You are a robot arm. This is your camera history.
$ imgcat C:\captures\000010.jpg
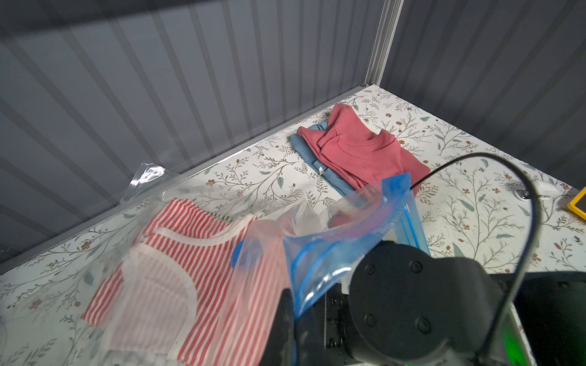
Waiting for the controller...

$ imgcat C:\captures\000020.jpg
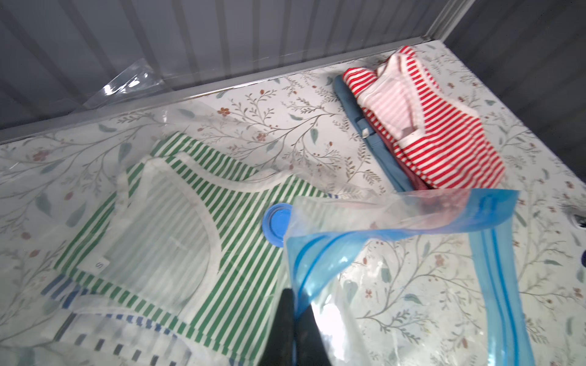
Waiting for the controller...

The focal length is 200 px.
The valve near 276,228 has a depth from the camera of 260mm.
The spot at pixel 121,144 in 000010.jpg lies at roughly 383mm from the camera.
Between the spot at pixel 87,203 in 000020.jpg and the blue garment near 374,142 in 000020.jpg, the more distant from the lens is the blue garment near 374,142 in 000020.jpg.
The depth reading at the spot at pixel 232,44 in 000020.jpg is 347mm.
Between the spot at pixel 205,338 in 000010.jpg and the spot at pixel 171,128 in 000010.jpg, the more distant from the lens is the spot at pixel 171,128 in 000010.jpg.
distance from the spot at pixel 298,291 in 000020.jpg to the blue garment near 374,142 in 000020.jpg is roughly 311mm
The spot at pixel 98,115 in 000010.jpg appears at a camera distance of 340mm.
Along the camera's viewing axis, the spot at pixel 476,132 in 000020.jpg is 356mm out.
